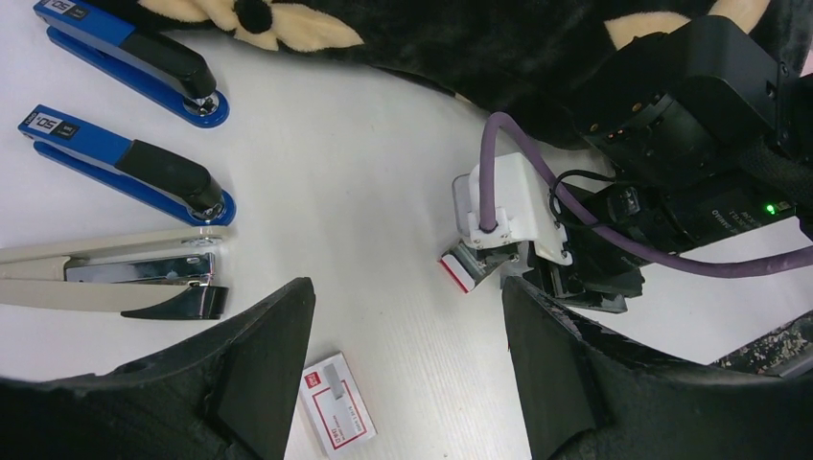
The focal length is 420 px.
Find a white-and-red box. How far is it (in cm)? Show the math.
Location: (329, 390)
Edges: (310, 417), (360, 395)
Apparent size = √((360 − 310)² + (417 − 395)²) = 55 px
Actual size ≈ 3.9 cm
Distance from the camera = focal length × actual size ÷ apparent size = 420 × 3.9 ÷ 55 = 29.8 cm
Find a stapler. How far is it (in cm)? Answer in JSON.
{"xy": [139, 57], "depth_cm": 30.3}
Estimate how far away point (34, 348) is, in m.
0.283
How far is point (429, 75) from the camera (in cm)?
39.3
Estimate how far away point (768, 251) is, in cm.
47.8
